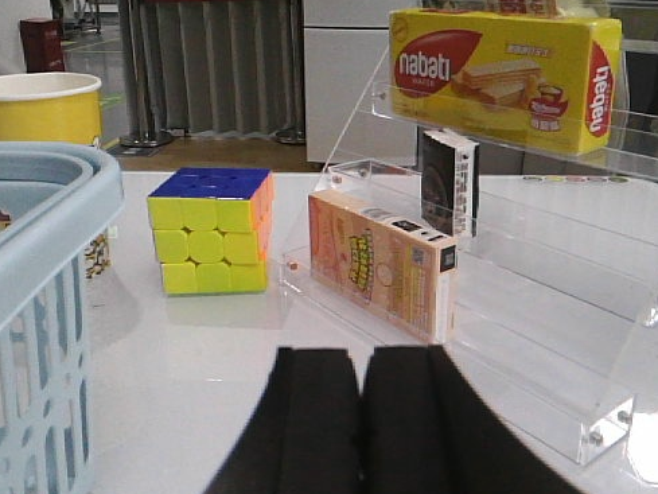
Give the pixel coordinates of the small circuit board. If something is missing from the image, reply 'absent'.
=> absent
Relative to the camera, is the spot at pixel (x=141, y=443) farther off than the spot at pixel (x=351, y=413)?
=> yes
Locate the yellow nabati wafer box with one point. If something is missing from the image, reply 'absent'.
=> (x=503, y=63)
